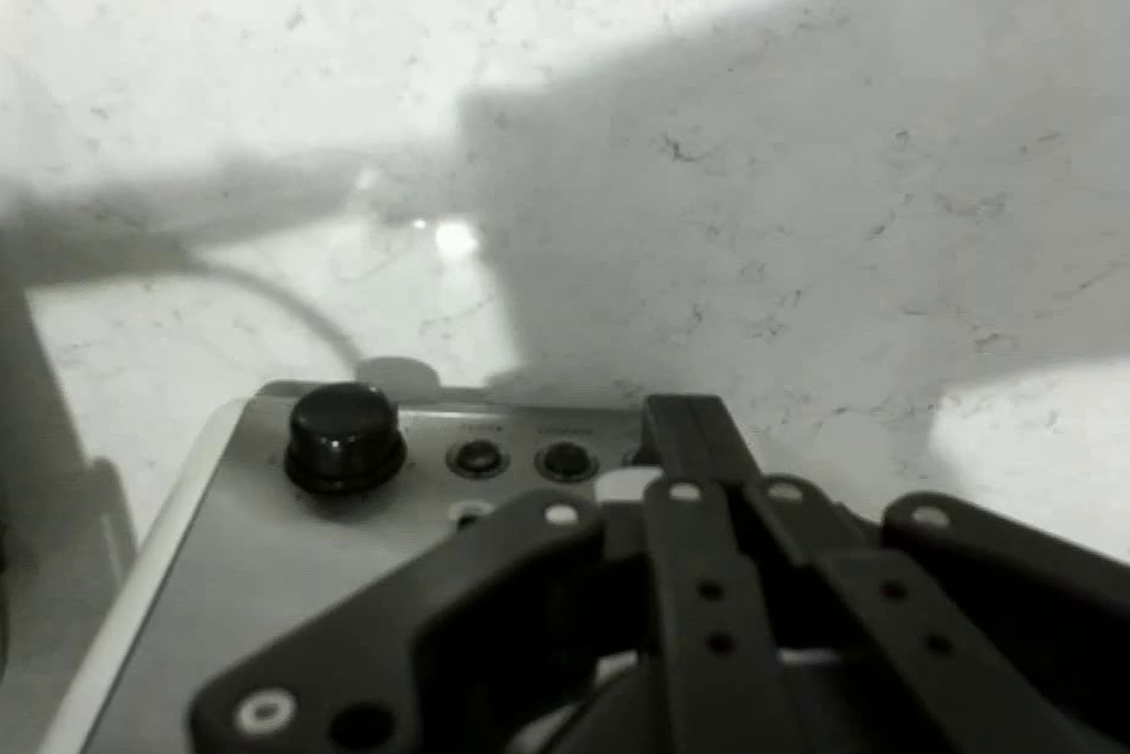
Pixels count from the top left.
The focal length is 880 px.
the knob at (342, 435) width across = 27 mm.
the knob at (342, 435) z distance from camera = 206 mm.
